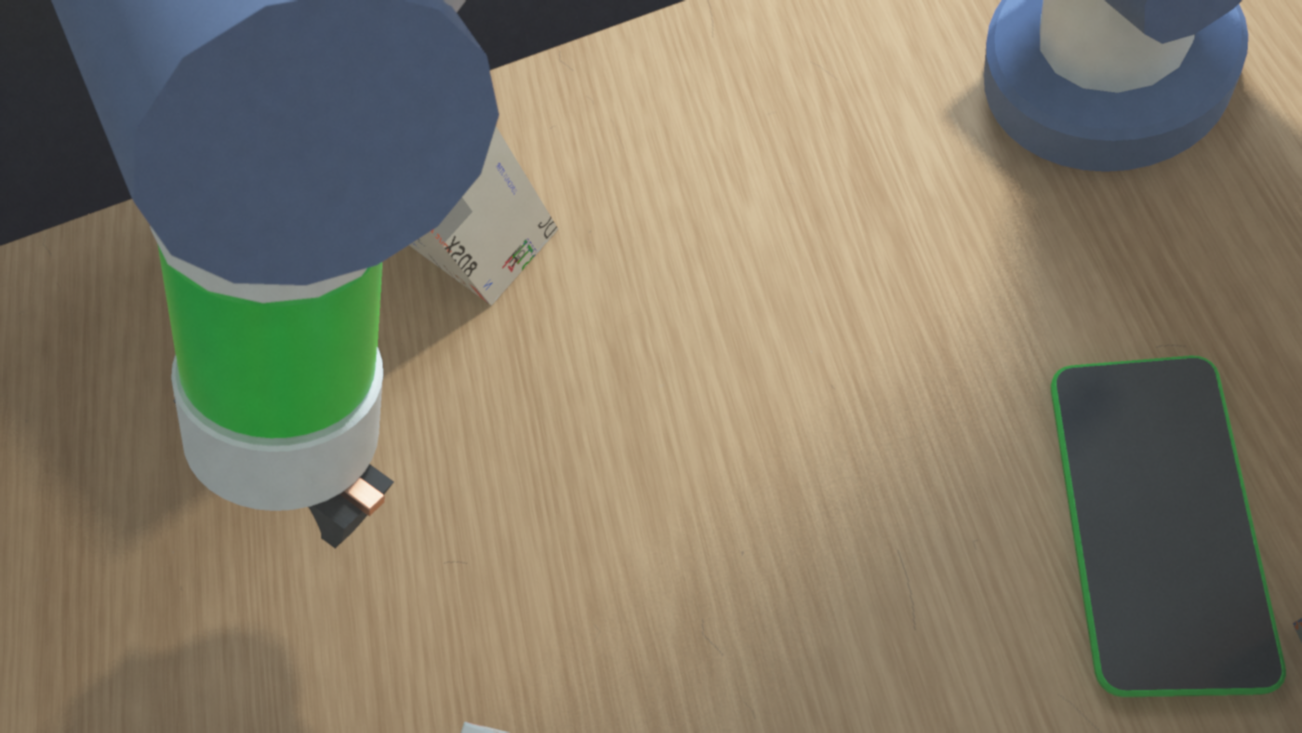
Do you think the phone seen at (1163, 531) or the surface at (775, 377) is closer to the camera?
The phone seen at (1163, 531).
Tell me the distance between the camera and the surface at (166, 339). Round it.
0.65 m.
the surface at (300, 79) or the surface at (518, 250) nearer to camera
The surface at (300, 79).
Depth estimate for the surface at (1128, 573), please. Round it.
0.46 m.
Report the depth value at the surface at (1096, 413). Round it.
0.49 m.
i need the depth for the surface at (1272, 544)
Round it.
0.46 m.
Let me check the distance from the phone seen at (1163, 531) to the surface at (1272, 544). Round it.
0.05 m.
